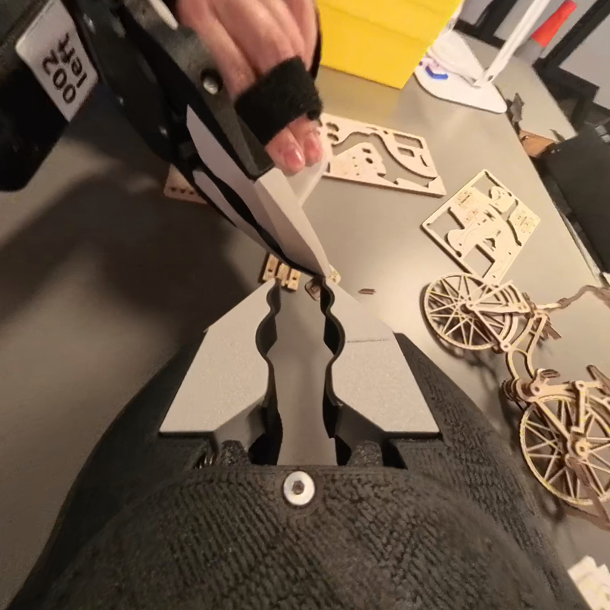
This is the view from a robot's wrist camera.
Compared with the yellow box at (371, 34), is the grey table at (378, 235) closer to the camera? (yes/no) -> Yes
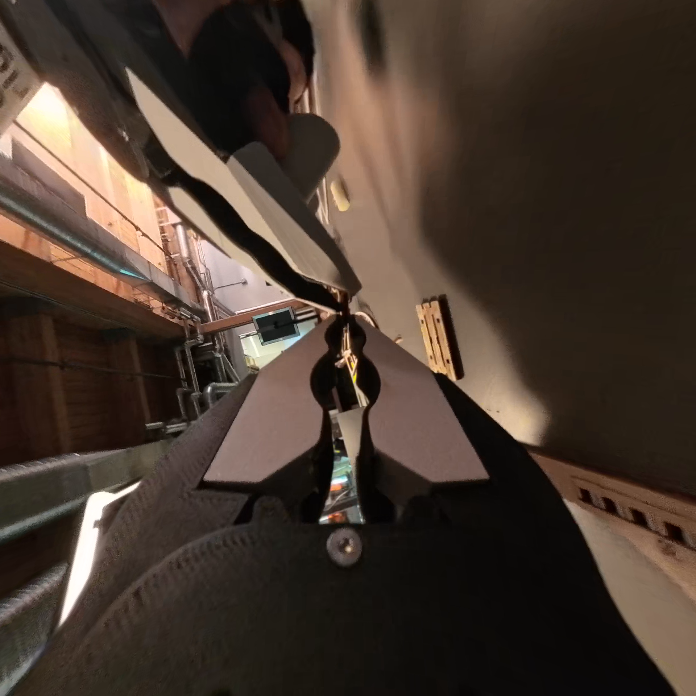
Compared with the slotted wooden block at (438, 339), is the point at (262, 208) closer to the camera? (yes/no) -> Yes
